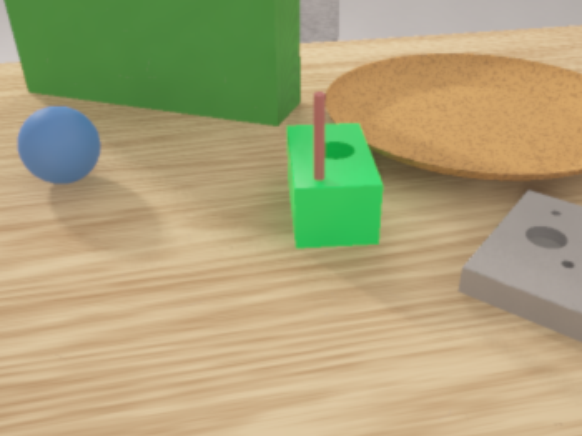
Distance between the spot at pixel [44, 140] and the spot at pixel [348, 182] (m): 0.161
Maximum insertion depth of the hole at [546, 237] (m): 0.006
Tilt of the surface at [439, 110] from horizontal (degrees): 0
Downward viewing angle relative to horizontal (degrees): 33
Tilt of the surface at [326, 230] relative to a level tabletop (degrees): 90
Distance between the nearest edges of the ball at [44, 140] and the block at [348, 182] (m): 0.104
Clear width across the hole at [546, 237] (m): 0.018
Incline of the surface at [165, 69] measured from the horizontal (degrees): 90
